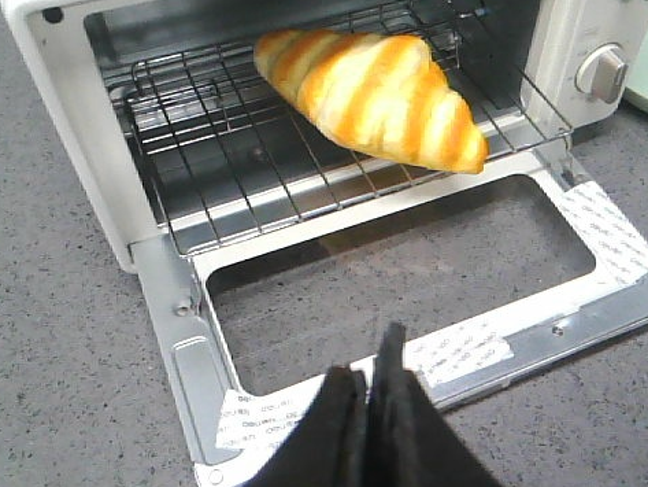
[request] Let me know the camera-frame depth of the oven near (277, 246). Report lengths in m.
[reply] Approximately 0.40 m.
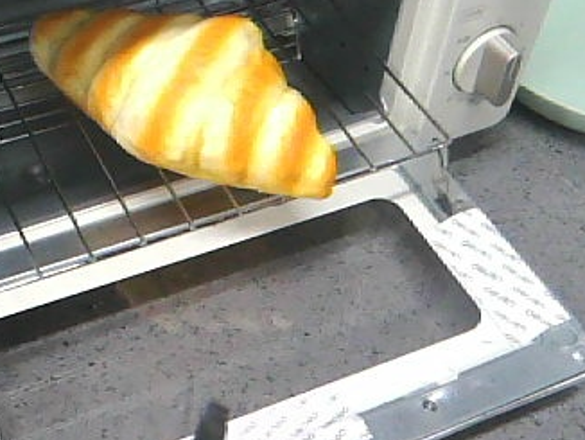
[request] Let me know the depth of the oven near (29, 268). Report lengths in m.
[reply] Approximately 0.41 m.
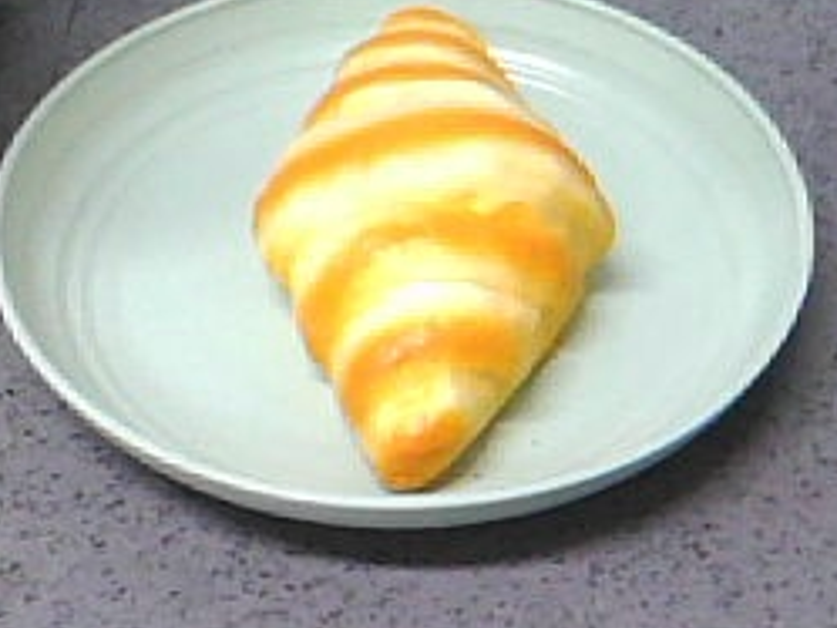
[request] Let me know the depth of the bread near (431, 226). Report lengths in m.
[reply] Approximately 0.37 m.
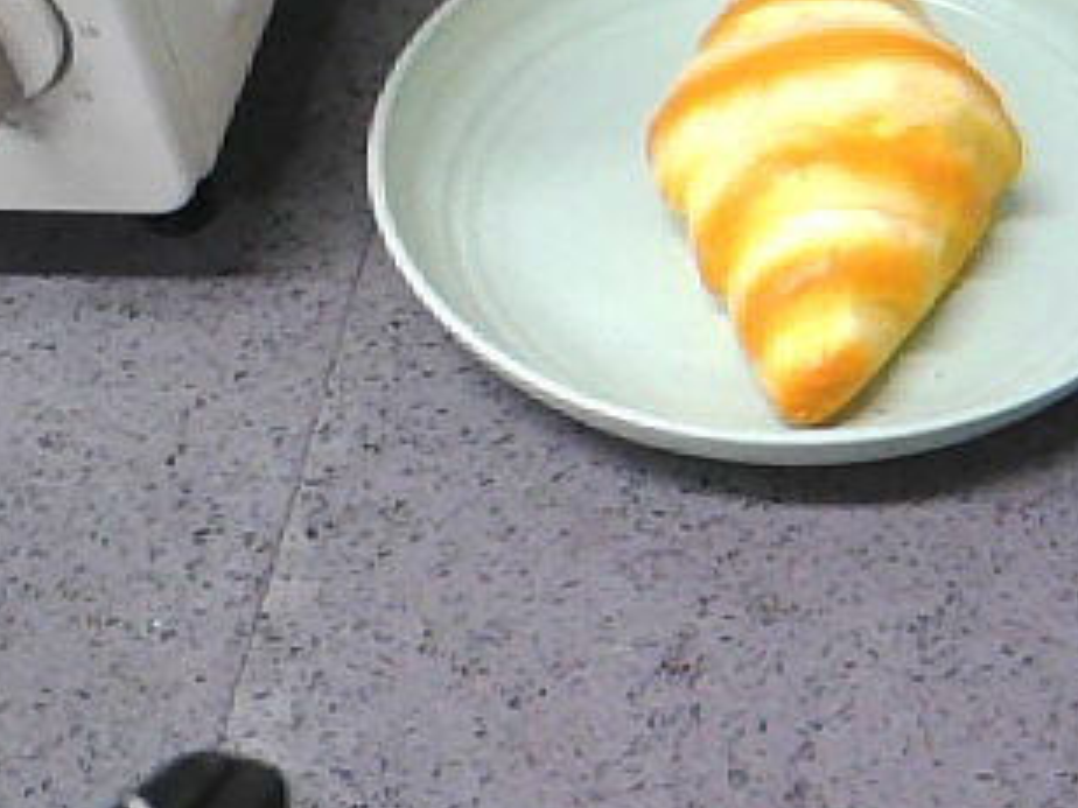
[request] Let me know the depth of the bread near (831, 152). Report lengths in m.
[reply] Approximately 0.37 m.
